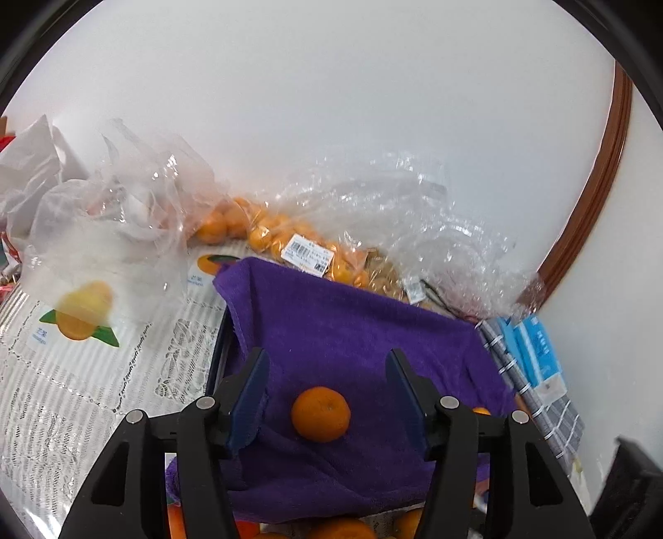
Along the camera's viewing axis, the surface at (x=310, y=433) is 14.7 centimetres out.
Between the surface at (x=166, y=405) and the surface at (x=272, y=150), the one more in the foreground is the surface at (x=166, y=405).
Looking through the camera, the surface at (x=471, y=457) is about 4.9 centimetres away.
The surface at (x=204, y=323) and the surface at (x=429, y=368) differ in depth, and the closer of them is the surface at (x=204, y=323).
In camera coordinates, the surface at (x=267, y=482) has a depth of 11.0 centimetres.
